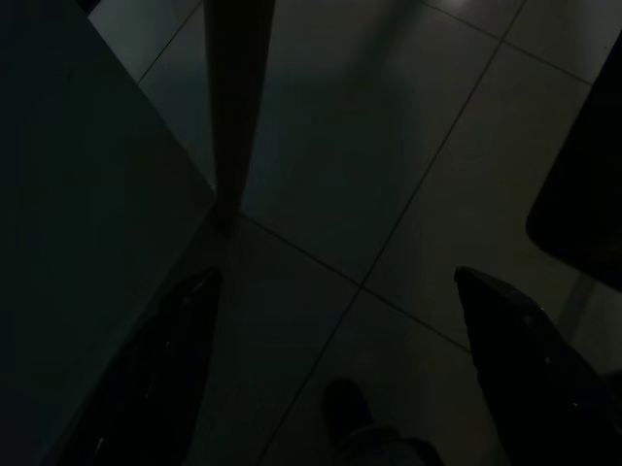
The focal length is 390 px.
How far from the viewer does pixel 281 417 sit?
63.0cm

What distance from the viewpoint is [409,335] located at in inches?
26.34

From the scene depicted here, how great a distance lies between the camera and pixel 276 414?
0.632 meters

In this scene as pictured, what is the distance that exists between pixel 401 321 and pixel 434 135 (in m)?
0.368

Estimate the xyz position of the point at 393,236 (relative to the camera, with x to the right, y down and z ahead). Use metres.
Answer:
(0.149, 0.005, 0.707)

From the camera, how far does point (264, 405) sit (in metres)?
0.635

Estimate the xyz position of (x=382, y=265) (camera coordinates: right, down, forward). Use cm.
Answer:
(12.8, 5.7, 69.4)

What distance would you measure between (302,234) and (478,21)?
59.8 cm

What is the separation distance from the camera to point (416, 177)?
736mm

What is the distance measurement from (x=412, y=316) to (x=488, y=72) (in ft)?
1.739

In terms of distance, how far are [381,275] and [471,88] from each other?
43.7 centimetres

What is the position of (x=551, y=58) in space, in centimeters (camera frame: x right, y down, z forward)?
(50.5, -36.8, 80.4)

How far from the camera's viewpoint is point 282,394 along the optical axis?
0.640 m

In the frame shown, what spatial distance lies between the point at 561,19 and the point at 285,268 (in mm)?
792

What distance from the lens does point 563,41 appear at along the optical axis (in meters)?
0.812

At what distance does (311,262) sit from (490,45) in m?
0.597

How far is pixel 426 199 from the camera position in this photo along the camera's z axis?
0.725 meters

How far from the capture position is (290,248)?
702mm
